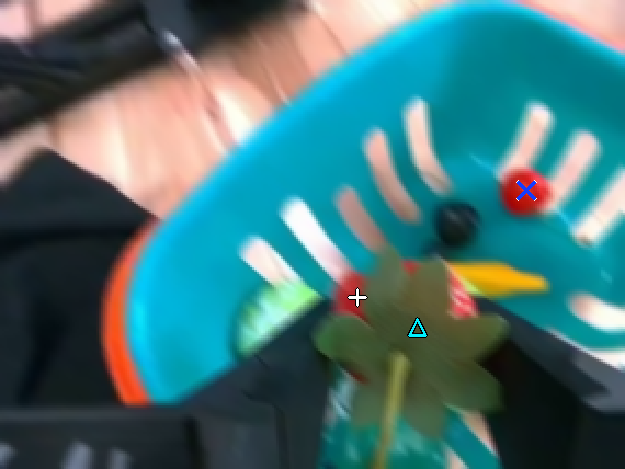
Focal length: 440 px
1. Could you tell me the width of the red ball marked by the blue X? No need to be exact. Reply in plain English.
Roughly 1 inch.
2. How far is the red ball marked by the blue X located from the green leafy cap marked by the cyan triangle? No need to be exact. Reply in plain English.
That's roughly 7 inches.
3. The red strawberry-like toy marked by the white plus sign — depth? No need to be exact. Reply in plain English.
Roughly 4 inches from the viewpoint.
